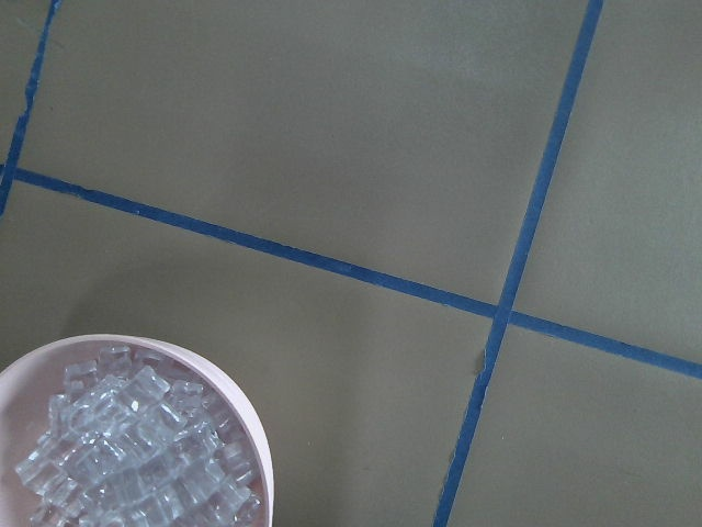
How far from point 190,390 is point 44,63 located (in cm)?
29.1

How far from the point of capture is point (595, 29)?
0.369 m

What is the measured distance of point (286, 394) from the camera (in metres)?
0.389

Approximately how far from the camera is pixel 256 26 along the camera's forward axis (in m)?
0.391

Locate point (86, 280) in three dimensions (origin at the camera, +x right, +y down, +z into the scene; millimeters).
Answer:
(-212, 15, 403)

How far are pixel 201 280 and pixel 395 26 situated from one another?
0.798ft

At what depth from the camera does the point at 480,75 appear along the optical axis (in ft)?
1.233

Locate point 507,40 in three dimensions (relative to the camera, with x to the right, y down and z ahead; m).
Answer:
(0.114, -0.164, 0.374)

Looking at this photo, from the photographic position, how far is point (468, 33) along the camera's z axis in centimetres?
37.7

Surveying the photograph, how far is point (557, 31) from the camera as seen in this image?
1.218ft

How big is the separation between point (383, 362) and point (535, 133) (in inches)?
8.03

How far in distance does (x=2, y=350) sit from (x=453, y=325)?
0.361 meters

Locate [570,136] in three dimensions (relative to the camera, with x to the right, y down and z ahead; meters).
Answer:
(0.160, -0.091, 0.371)

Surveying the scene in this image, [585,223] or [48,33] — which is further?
[48,33]

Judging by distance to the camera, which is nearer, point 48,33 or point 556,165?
point 556,165

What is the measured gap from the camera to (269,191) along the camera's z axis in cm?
39.0

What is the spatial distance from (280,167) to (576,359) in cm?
26.3

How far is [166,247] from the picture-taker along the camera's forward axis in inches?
15.64

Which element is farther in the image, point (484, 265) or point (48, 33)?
point (48, 33)

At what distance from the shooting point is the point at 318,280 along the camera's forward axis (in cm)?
38.7

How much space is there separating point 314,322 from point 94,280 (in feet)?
0.587
